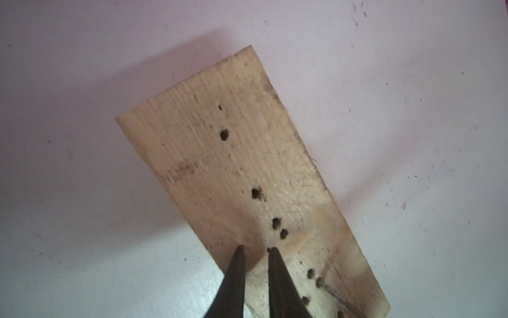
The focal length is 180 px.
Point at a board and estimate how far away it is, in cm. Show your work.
Position in the image: (233, 164)
Endpoints: (202, 243), (322, 178)
Apparent size = √((322 - 202)² + (243 - 178)²) = 136 px
Real size ≈ 8.1 cm
Distance = focal length · real size / apparent size = 180 · 8.1 / 136 = 10.7 cm
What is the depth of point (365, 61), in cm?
17.8
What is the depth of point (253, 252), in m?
0.102
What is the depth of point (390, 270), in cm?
18.6
